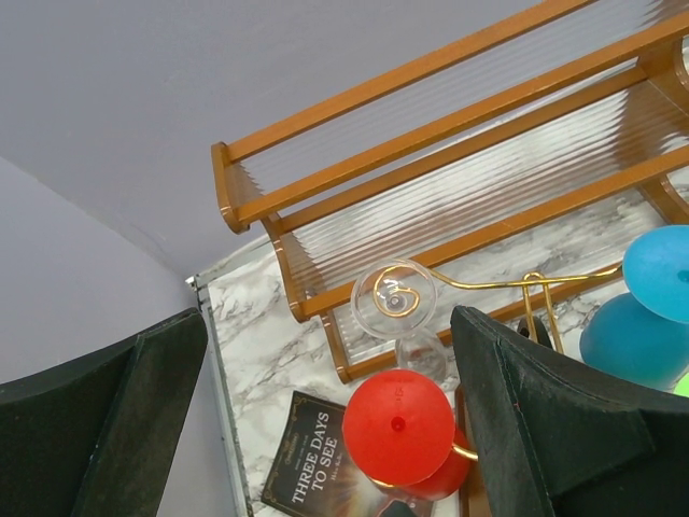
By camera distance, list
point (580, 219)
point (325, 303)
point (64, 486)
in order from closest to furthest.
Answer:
point (64, 486) < point (325, 303) < point (580, 219)

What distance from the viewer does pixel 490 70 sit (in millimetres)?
396

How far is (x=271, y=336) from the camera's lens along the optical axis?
2.136 ft

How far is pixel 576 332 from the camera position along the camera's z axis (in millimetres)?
527

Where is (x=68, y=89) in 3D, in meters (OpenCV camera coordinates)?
(-0.311, -0.194, 0.464)

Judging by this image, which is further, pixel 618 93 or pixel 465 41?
pixel 618 93

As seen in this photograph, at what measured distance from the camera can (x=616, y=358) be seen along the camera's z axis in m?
0.358

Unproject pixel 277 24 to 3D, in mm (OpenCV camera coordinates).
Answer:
(-83, -278, 486)

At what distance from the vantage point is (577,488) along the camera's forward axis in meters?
0.071

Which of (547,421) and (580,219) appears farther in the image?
(580,219)

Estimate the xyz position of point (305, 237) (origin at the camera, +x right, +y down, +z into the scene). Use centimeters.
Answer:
(-5.7, -3.5, 56.0)

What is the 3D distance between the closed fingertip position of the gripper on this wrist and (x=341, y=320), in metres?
0.484

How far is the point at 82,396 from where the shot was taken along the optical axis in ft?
0.262

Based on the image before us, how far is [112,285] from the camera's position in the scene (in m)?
0.560

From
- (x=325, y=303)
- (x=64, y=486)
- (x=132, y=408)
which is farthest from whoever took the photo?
(x=325, y=303)

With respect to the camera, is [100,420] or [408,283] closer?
[100,420]

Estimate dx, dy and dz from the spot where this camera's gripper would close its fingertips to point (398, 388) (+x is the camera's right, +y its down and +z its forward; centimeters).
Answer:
(4.2, 6.8, 14.5)

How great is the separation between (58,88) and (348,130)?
327 millimetres

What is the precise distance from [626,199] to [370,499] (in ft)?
1.724

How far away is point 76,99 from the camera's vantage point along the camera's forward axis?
0.475 m

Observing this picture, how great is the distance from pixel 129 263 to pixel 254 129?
273 mm

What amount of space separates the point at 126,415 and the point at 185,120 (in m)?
0.519

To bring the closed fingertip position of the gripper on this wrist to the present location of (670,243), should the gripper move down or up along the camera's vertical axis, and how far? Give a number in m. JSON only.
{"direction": "up", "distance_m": 0.033}

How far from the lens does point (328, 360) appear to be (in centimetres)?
60.4

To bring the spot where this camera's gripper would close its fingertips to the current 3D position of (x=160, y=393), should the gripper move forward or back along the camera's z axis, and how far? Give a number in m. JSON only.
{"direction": "back", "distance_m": 0.037}

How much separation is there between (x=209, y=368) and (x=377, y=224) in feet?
1.156
